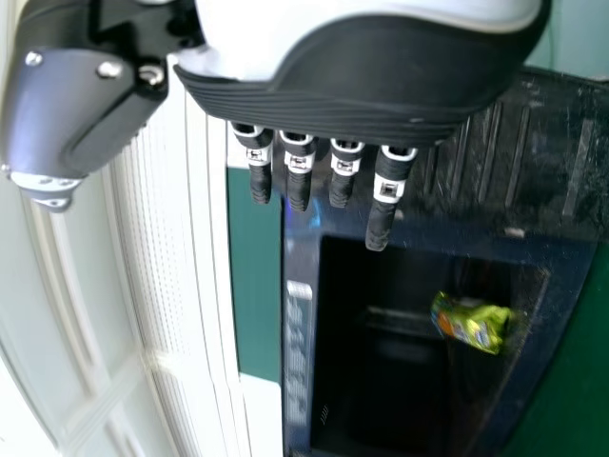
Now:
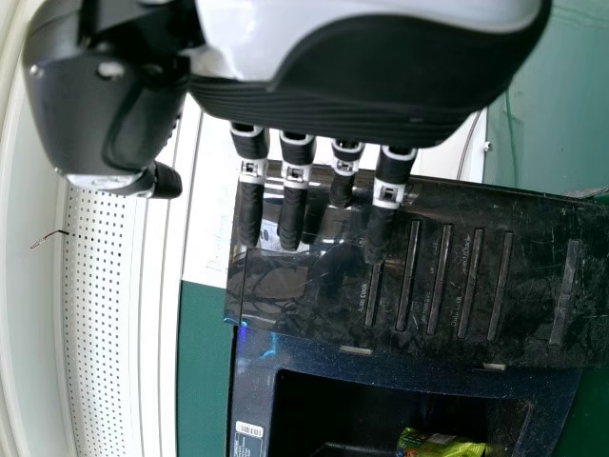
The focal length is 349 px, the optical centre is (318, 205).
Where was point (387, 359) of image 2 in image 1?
[417, 222]
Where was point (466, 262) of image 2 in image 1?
[486, 133]
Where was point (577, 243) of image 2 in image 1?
[591, 123]
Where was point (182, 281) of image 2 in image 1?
[227, 167]
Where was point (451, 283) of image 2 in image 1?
[472, 152]
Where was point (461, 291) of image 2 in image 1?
[482, 161]
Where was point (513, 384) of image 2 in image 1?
[531, 251]
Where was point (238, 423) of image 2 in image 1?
[289, 284]
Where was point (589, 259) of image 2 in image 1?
[603, 139]
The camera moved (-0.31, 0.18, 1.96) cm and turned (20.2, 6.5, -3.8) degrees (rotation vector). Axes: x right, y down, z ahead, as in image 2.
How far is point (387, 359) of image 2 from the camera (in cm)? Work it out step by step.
In image 1: (417, 222)
Lens distortion: too large to triangulate
Depth ≈ 17.0 cm
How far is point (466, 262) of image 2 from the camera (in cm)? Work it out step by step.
In image 1: (486, 133)
Lens distortion: too large to triangulate
Depth ≈ 15.4 cm
